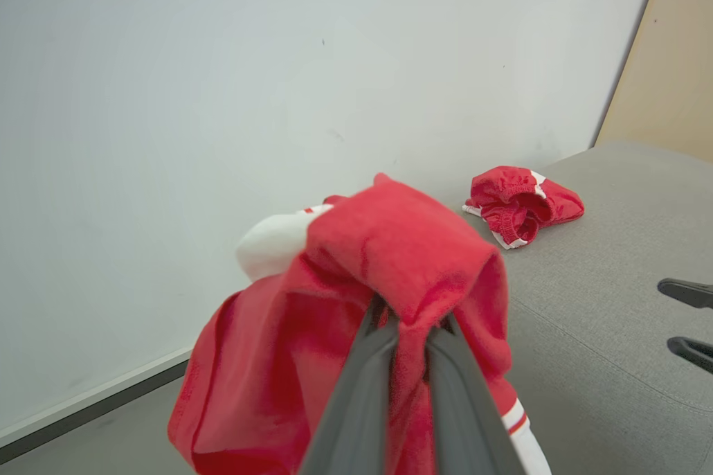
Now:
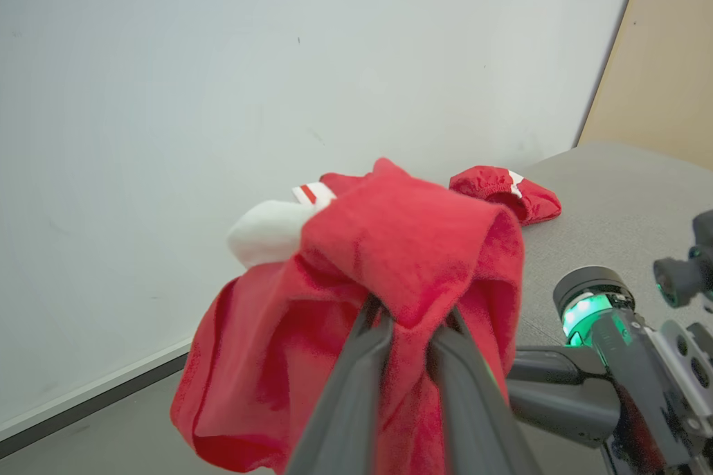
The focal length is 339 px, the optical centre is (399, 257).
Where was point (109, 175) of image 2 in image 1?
[138, 175]
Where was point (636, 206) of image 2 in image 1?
[660, 207]
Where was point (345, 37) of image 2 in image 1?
[367, 38]
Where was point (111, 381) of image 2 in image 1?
[136, 376]
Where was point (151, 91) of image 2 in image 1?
[179, 93]
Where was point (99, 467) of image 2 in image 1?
[124, 460]
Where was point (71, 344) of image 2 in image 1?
[99, 340]
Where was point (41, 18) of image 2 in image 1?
[74, 20]
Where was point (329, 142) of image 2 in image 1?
[349, 143]
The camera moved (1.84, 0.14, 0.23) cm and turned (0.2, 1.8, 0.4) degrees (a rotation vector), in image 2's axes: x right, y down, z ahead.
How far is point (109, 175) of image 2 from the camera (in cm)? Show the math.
In image 1: (138, 175)
Lens distortion: too large to triangulate
Estimated depth ≈ 48.1 cm
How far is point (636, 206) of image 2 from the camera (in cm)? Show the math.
In image 1: (660, 207)
Lens distortion: small
With the camera's turn undone = (660, 207) rotated by (-0.2, -1.8, -0.4) degrees = (643, 208)
Shift in x = 643 - 636 = 7 px, too small to triangulate
Estimated depth ≈ 66.5 cm
